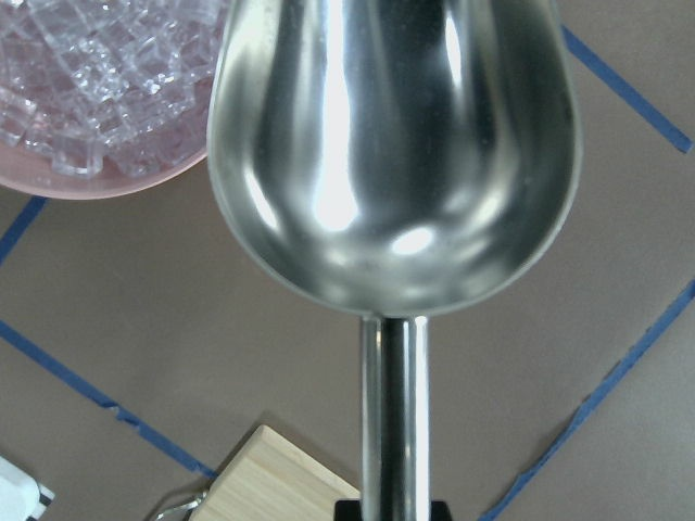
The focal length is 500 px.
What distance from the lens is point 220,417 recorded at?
361mm

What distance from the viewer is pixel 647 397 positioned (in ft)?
1.22

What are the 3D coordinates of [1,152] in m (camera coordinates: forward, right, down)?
(0.270, -0.187, -0.057)

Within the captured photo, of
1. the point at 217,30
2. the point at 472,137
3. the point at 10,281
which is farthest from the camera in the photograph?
the point at 10,281

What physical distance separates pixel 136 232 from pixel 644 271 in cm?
35.8

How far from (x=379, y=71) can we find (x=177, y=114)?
7.24 inches

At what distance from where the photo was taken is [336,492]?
35.6 cm

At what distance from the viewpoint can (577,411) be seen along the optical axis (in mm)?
371

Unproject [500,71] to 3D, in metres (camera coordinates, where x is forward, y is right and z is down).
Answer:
(0.134, 0.040, -0.050)

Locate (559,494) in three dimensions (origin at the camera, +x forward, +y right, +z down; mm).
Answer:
(379, 159, 178)

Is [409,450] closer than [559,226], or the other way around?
[409,450]

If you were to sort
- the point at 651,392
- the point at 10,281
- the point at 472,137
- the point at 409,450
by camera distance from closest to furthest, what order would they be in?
1. the point at 409,450
2. the point at 472,137
3. the point at 10,281
4. the point at 651,392

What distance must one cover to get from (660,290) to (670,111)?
126 millimetres

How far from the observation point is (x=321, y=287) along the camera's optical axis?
0.426ft

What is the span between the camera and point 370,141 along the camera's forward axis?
12.9 centimetres

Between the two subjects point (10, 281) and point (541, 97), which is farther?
point (10, 281)

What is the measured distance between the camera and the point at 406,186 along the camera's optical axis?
0.420 ft

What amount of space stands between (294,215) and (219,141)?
0.03 metres

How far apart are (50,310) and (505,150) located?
0.33 metres

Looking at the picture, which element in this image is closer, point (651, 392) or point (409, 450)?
point (409, 450)

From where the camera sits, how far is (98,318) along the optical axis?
34.8 cm

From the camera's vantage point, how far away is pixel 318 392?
1.187 ft

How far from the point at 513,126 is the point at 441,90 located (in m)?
0.02
